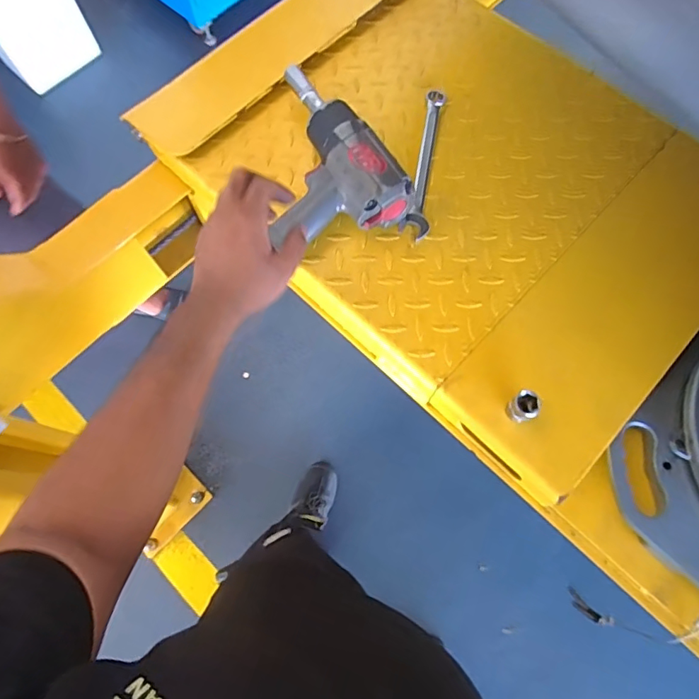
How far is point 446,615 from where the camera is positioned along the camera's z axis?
1.452m

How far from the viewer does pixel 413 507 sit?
58.54 inches

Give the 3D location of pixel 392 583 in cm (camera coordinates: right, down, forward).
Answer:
(12.8, 70.2, 148.6)

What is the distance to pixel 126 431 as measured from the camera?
0.376m

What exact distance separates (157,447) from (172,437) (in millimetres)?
16

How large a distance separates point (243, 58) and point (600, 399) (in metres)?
0.701

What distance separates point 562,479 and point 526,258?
261mm

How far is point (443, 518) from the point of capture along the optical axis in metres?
1.460

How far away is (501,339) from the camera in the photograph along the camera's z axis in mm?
566

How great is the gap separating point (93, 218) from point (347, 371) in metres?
0.946

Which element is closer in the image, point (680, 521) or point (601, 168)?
point (680, 521)

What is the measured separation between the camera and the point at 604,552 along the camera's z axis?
0.542 m

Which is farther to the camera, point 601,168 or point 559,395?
point 601,168

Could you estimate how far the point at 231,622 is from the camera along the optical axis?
60.5 cm

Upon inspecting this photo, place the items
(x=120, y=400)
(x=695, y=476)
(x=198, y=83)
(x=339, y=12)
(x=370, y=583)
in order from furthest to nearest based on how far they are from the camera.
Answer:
(x=370, y=583) > (x=339, y=12) > (x=198, y=83) > (x=695, y=476) > (x=120, y=400)

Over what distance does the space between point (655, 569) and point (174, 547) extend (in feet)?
4.047

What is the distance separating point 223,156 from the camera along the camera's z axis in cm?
66.3

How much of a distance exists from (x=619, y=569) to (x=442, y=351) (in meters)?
0.301

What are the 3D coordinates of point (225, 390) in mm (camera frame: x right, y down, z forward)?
(-382, 127, 1523)

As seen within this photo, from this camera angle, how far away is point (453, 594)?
1444mm

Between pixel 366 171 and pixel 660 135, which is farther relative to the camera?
pixel 660 135

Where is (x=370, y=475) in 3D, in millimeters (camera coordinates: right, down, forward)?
(64, 386, 1520)

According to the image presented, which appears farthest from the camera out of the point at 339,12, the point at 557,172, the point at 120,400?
the point at 339,12
